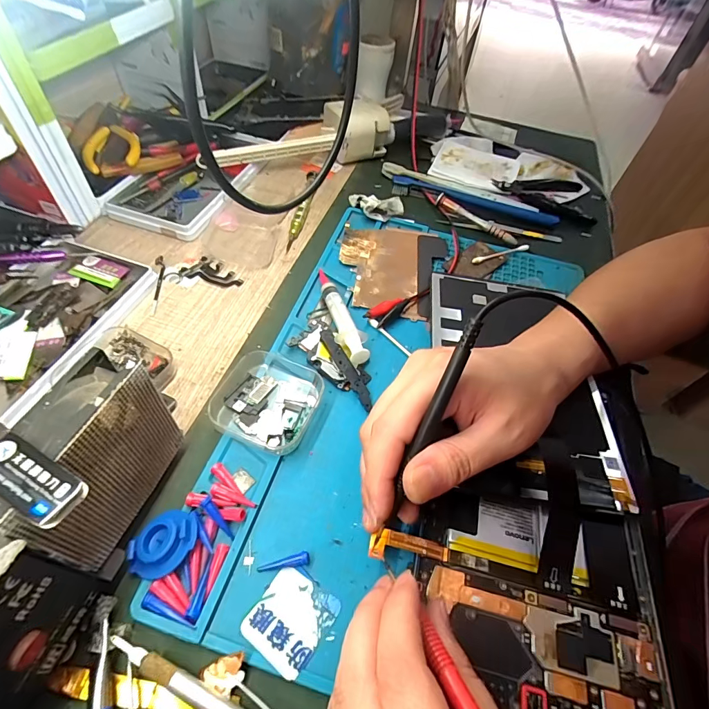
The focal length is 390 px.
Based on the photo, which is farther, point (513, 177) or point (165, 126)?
point (513, 177)

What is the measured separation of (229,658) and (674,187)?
1.09 m

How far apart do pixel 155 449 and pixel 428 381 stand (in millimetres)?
158

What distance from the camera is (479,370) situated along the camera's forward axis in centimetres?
19.5

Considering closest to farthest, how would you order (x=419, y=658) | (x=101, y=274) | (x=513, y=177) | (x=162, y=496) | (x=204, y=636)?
(x=419, y=658), (x=204, y=636), (x=162, y=496), (x=101, y=274), (x=513, y=177)

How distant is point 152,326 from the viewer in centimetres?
30.9

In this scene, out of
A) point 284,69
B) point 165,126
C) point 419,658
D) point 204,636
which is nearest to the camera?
point 419,658

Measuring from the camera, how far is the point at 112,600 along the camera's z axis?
7.55 inches

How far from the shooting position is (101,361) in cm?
18.9

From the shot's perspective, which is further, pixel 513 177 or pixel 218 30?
pixel 218 30

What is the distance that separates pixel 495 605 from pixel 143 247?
38.7 centimetres

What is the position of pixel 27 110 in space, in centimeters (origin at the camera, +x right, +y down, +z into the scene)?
(-24.0, -17.9, 28.7)

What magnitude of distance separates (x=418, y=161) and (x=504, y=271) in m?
0.21

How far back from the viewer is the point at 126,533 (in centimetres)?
21.1

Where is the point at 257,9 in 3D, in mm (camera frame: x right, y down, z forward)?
(-133, -472, 534)

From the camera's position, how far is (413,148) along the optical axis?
478mm

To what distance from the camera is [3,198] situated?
347 mm

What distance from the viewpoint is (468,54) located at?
1.27m

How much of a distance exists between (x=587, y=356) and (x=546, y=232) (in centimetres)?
23.8

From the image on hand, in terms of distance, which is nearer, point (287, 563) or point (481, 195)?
point (287, 563)

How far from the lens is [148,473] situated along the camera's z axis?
8.71 inches

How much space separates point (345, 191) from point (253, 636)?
0.40m

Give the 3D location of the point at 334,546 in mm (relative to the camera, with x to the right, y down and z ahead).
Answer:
(-12, 109, 221)
